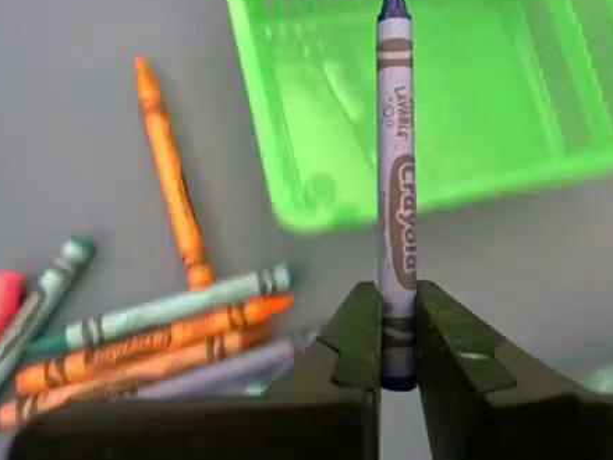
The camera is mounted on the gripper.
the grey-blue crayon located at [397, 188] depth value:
95 mm.
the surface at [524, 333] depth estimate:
185 mm.
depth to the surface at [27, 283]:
171 mm.
